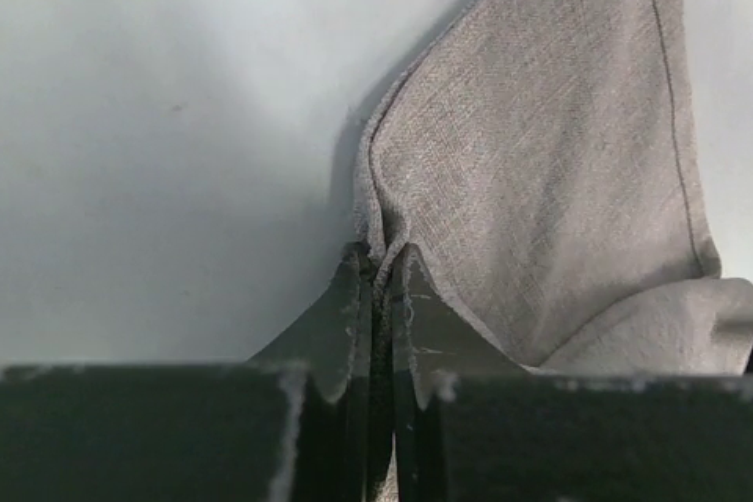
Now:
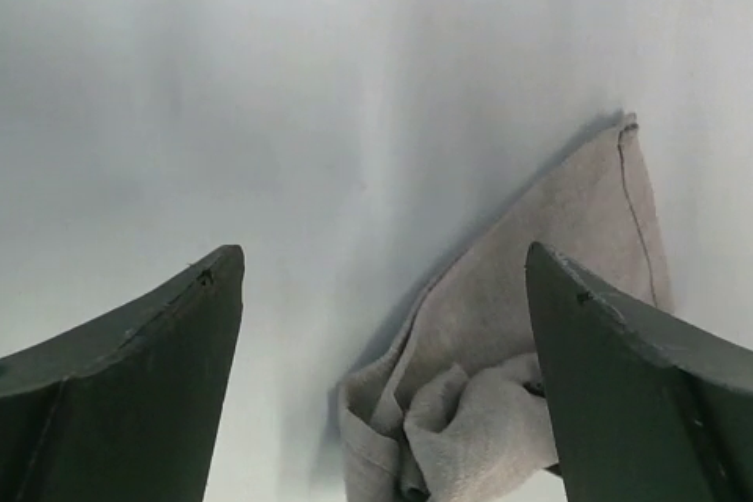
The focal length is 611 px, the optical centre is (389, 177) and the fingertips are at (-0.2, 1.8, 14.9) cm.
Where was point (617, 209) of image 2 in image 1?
[636, 6]
